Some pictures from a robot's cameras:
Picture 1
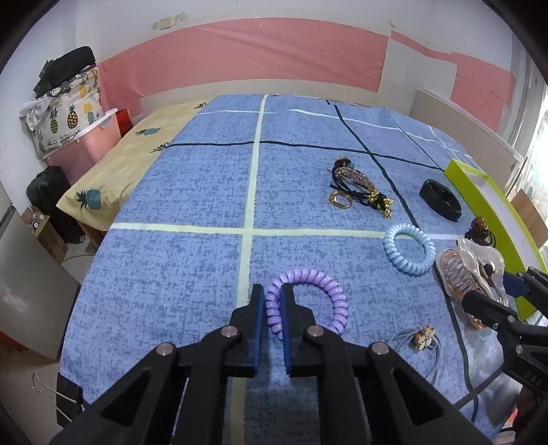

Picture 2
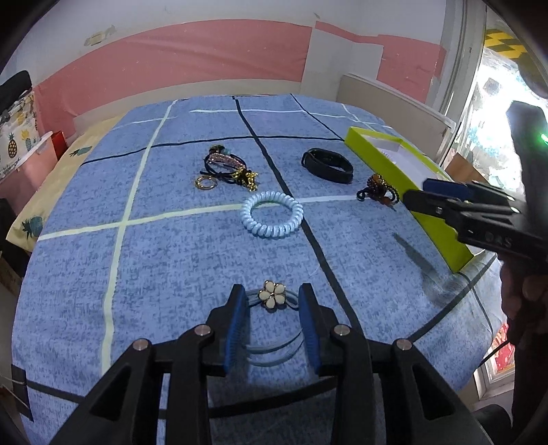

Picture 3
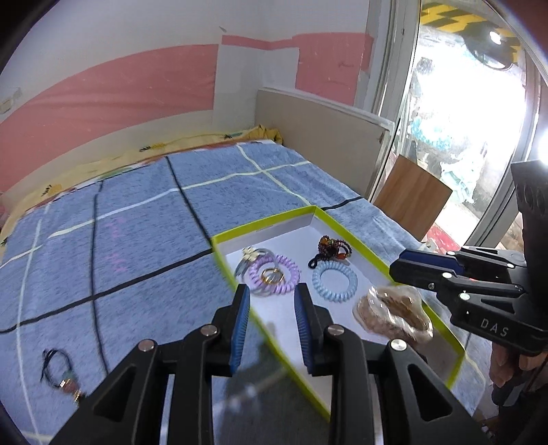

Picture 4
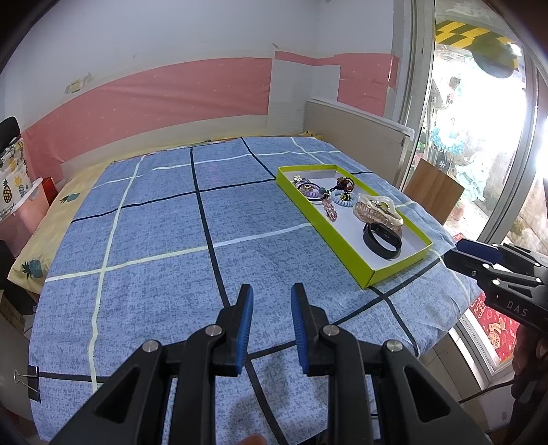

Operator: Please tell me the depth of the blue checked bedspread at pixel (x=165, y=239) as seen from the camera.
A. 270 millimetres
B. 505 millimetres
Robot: A. 270 millimetres
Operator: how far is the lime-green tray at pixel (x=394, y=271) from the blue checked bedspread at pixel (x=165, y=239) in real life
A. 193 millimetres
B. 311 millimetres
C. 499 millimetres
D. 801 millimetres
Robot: B. 311 millimetres
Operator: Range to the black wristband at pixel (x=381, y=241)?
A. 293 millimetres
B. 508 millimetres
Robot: A. 293 millimetres
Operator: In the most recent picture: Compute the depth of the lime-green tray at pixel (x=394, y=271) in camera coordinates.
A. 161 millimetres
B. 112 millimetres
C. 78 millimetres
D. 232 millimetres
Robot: D. 232 millimetres
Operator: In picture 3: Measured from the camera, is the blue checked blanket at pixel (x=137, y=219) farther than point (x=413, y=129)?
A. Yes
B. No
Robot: B. No
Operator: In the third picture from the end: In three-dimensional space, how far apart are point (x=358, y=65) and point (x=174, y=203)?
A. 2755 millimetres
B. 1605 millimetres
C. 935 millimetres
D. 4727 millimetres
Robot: B. 1605 millimetres
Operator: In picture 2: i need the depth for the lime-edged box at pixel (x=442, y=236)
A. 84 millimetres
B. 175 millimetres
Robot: B. 175 millimetres
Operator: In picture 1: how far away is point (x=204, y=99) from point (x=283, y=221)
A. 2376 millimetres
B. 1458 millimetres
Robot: B. 1458 millimetres
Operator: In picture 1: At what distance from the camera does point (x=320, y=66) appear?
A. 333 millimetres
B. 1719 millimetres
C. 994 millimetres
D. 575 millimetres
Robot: C. 994 millimetres
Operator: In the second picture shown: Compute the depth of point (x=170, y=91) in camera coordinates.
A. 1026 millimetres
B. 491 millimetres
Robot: A. 1026 millimetres
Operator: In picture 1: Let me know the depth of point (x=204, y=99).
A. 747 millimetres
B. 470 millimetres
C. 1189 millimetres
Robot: C. 1189 millimetres
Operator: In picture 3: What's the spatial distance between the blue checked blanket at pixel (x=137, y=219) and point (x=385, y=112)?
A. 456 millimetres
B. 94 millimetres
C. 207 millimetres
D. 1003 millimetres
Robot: D. 1003 millimetres
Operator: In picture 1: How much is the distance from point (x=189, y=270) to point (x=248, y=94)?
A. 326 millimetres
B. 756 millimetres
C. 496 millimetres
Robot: C. 496 millimetres
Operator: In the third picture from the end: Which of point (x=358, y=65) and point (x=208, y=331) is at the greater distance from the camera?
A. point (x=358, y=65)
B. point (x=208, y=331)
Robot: A. point (x=358, y=65)
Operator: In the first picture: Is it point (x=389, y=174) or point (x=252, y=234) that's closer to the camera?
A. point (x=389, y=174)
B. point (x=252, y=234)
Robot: B. point (x=252, y=234)
